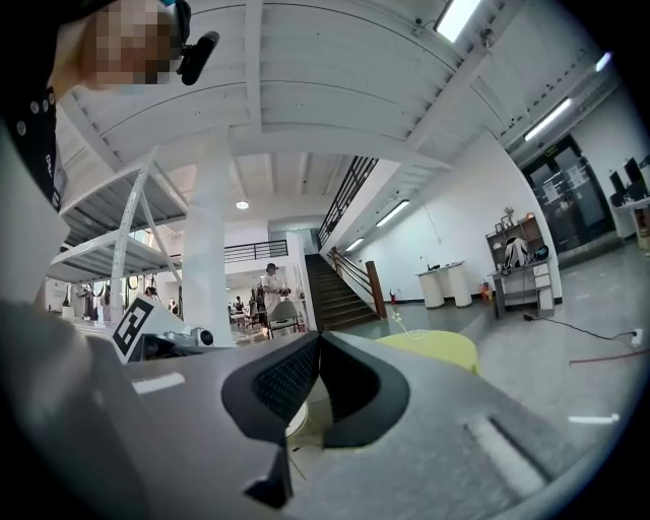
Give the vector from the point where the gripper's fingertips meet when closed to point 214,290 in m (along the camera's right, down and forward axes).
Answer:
(-0.658, 0.154, 0.695)

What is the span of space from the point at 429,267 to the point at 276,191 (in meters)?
7.079

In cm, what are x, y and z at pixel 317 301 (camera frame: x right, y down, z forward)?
(-12.6, 81.8, 275.6)

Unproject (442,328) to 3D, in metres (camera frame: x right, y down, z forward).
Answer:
(1.541, 0.935, 1.588)

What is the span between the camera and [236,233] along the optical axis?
6596mm

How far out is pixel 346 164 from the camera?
18.736 feet

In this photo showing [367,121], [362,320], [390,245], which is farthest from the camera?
[390,245]

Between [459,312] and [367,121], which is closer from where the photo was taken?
[367,121]

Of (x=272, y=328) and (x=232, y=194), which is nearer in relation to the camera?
(x=272, y=328)

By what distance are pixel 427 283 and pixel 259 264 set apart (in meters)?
6.112

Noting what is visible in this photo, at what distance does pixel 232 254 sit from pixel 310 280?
5.210 meters

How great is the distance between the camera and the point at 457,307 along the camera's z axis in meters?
2.068

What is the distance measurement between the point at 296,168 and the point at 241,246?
4.201 meters

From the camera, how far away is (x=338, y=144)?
4.897 ft

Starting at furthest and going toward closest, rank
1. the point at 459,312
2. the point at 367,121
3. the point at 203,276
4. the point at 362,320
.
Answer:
the point at 362,320
the point at 459,312
the point at 367,121
the point at 203,276

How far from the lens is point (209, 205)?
883mm

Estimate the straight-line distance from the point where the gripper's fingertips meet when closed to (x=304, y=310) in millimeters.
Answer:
2920

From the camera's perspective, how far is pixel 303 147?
143.7 centimetres

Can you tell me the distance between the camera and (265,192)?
6866 mm

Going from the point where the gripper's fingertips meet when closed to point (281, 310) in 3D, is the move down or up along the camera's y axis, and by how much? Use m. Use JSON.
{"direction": "down", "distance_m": 0.721}

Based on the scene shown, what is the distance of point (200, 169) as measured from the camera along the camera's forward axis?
3.043 ft

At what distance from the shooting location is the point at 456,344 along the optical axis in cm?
47.4

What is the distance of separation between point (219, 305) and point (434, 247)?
3621 mm

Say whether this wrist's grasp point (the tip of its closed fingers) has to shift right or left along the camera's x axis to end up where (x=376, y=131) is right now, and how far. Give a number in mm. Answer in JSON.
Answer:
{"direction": "right", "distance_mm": 666}

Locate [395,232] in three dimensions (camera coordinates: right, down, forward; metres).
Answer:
(1.941, -0.679, 3.891)

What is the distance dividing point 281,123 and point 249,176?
218.44 inches

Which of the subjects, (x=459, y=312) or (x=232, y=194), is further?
(x=232, y=194)
